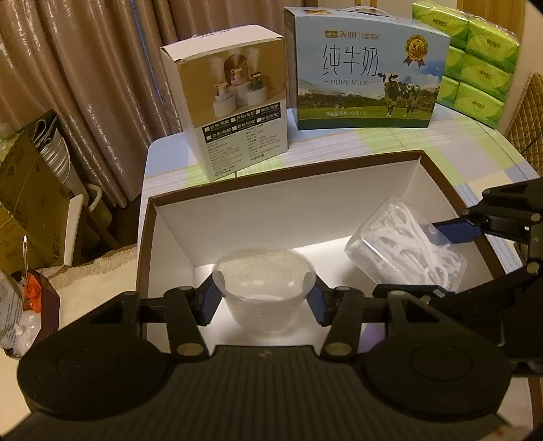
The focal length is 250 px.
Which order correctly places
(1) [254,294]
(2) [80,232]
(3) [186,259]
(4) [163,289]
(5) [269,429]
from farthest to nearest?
(2) [80,232], (3) [186,259], (4) [163,289], (1) [254,294], (5) [269,429]

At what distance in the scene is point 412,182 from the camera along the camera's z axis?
0.22 m

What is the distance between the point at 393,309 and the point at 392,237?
0.09 m

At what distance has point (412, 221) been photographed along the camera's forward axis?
160 mm

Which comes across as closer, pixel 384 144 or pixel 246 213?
pixel 246 213

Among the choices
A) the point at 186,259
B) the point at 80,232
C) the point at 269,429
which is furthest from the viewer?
the point at 80,232

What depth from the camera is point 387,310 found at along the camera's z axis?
0.265 feet

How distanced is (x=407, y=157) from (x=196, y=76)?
0.745ft

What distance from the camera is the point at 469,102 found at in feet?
1.35

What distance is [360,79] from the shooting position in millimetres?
339

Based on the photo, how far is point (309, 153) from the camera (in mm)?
379

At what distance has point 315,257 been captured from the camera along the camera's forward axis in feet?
0.88

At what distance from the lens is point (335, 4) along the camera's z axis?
75.9 centimetres

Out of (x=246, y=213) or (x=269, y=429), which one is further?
(x=246, y=213)

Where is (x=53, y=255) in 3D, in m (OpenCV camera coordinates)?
(-0.731, 0.137, 0.633)

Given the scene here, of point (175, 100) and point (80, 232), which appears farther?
point (80, 232)

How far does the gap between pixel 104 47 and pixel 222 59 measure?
1079mm

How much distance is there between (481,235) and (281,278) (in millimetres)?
141

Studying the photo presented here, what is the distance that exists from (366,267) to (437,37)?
40.1cm

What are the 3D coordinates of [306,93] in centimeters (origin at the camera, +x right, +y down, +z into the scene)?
(6.5, -19.2, 36.2)

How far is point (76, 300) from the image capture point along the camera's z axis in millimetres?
533

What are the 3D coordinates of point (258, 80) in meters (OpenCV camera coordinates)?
(-0.009, -0.162, 0.274)

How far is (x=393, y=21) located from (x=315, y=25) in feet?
0.45
